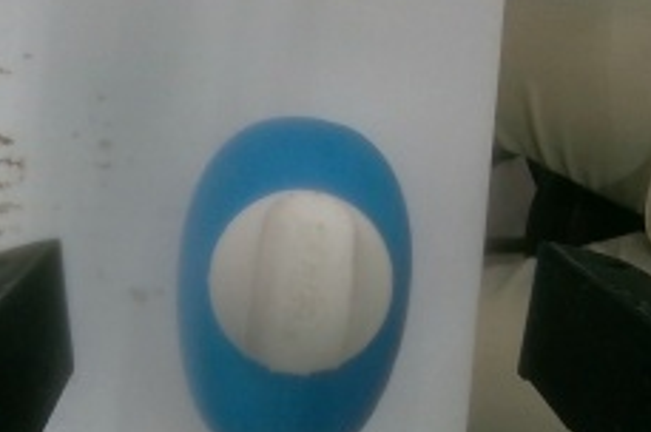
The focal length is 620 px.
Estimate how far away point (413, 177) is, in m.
0.29
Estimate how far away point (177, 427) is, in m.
0.30
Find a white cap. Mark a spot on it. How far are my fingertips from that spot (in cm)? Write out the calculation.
Where the fingertips would meet: pixel (289, 297), depth ≈ 11.4 cm
White cap: pixel (302, 282), depth ≈ 10.2 cm
Forward = object depth − fingertip depth = 10.2 − 11.4 = -1.2 cm
Right of the fingertips ≈ 0.1 cm
Down from the fingertips ≈ -0.3 cm
Total distance = √(forward² + right² + down²) = √((-1.2)² + 0.1² + (-0.3)²) = 1.2 cm
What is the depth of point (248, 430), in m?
0.14
